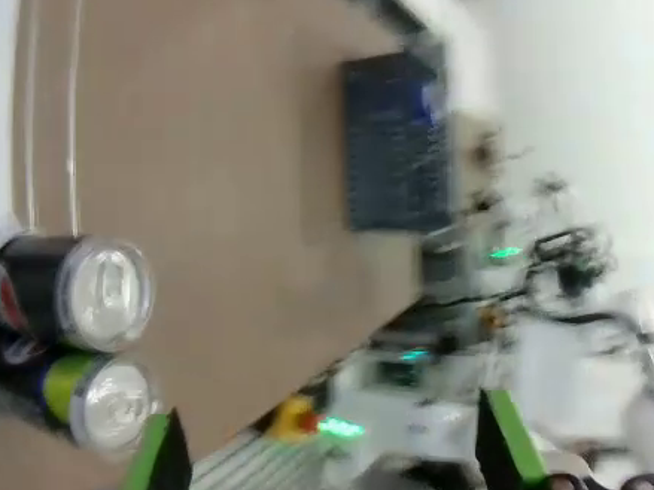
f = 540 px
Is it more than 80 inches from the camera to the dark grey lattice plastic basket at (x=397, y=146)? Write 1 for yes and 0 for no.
0

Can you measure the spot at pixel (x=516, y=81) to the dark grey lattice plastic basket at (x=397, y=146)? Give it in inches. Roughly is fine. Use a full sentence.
The Euclidean distance from the spot at pixel (x=516, y=81) to the dark grey lattice plastic basket at (x=397, y=146) measures 145 inches.

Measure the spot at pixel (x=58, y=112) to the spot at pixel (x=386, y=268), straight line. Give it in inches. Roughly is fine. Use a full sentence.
The Euclidean distance from the spot at pixel (x=58, y=112) to the spot at pixel (x=386, y=268) measures 29 inches.

